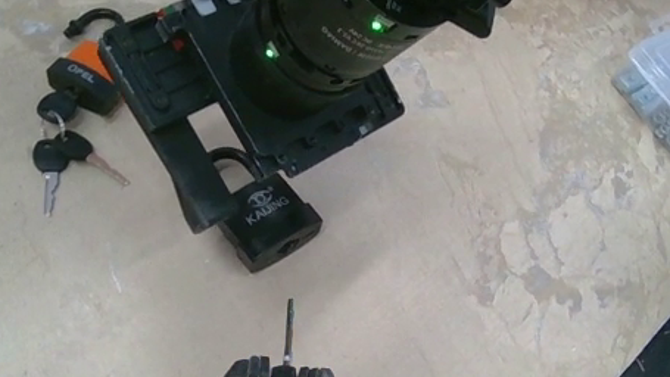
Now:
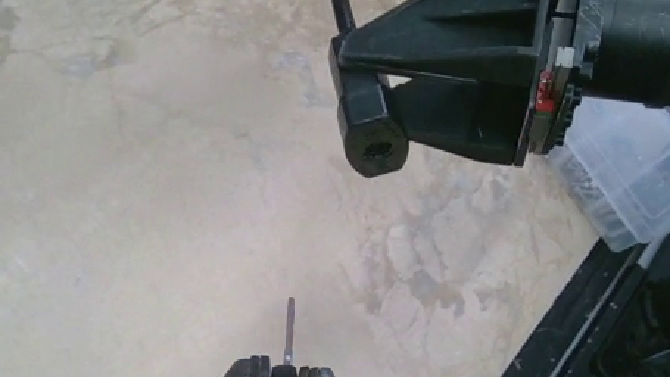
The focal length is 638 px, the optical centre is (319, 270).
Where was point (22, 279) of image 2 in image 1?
[159, 262]
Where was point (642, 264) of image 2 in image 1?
out of view
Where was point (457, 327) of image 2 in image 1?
[573, 323]
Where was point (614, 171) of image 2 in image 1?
out of view
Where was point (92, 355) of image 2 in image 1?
[217, 332]
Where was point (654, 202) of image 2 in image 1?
out of view
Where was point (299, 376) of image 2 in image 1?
on the gripper
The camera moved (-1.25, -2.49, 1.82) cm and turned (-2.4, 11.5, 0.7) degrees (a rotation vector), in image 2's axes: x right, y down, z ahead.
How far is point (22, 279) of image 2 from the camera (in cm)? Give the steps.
Same point in image 1: (159, 262)
Lens distortion: small
Corrected for the turn = (159, 262) rotated by (2.4, -11.5, -0.7) degrees = (13, 236)
Shift in y = 236 − 279 = -43 px
Pixels from centre = 236 − 270 = -34 px
Depth = (focal length × move down − pixels from centre × move ahead) ÷ shift = (638 × (-2.49) − (-34) × 1.82) ÷ (-43) = (-1588.62 − (-61.88)) ÷ (-43) = -1526.74 ÷ (-43) = 35.5 cm
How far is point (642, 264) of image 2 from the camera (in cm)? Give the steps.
Same point in image 1: out of view, so can't triangulate
Estimated depth ≈ 56.3 cm
